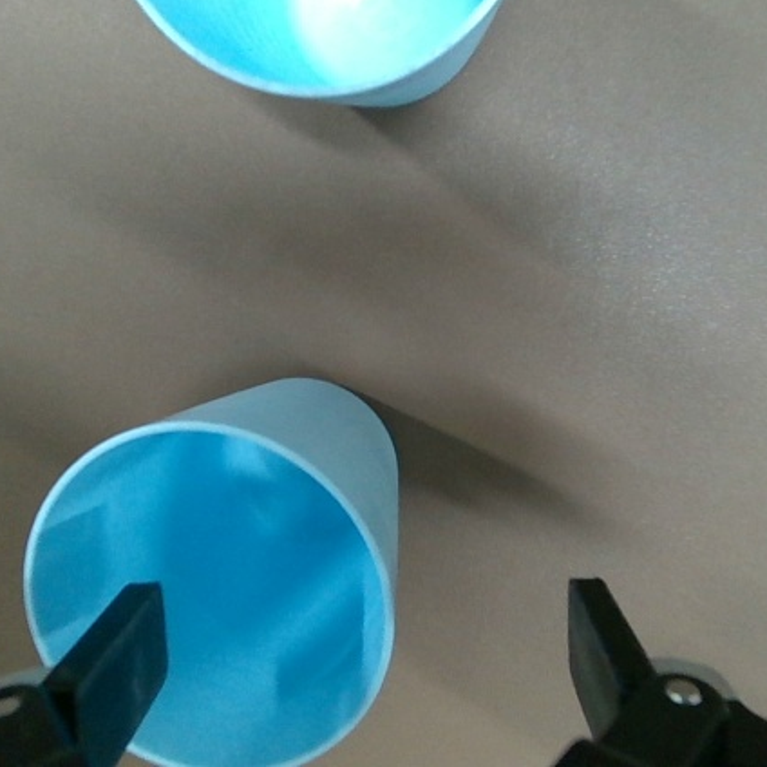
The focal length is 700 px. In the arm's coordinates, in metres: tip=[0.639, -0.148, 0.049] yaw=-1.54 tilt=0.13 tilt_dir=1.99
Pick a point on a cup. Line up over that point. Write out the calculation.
Cup: at (252, 503)
Where the gripper would land: (369, 590)
Gap right in the picture ≈ -0.046 m
Gap up in the picture ≈ -0.002 m
Picture right, in the arm's axes = (cos(yaw), sin(yaw)) = (cos(-1.54), sin(-1.54)) = (0.031, -1.000)
Picture up, in the arm's axes = (-sin(yaw), cos(yaw)) = (1.000, 0.031)
Move = gap right * picture right + gap up * picture up = -0.046 * (0.031, -1.000) + (-0.002) * (1.000, 0.031) = (-0.003, 0.046) m
Target = tip + move = (0.639, -0.148) + (-0.003, 0.046) = (0.636, -0.102) m
Distance to move = sqrt((-0.003)^2 + 0.046^2) = 0.046 m
Lined up before moving (within 0.02 m)? 0.046 >= 0.02, so no
